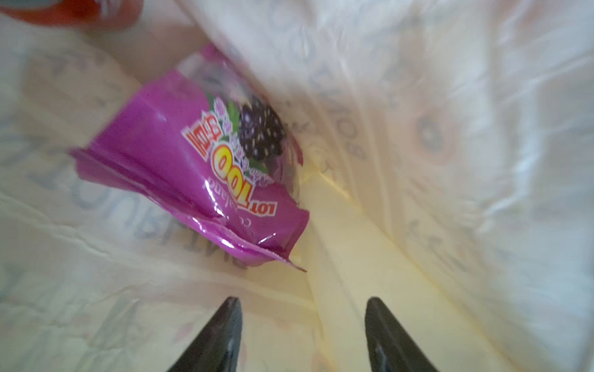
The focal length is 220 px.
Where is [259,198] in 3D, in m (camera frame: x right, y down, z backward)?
(-0.027, 0.009, -0.161)

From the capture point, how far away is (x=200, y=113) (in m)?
0.125

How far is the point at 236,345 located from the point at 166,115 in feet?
0.328

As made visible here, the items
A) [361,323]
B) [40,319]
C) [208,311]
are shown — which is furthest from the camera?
[361,323]

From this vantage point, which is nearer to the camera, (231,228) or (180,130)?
(180,130)

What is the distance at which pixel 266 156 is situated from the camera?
18.2cm

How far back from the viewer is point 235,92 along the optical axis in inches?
6.44

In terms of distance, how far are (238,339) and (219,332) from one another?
0.023m

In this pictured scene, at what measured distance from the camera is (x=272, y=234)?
161 mm

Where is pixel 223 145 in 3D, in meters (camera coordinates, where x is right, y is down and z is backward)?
(-0.045, -0.024, -0.140)

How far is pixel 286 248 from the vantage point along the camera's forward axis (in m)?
0.173

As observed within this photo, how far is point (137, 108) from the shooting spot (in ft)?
0.335

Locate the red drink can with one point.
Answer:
[82, 4]

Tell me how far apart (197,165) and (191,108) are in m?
0.029

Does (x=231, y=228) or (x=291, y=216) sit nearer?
(x=231, y=228)

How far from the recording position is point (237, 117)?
6.11 inches

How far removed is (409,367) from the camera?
5.9cm

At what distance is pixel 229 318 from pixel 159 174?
0.249 feet
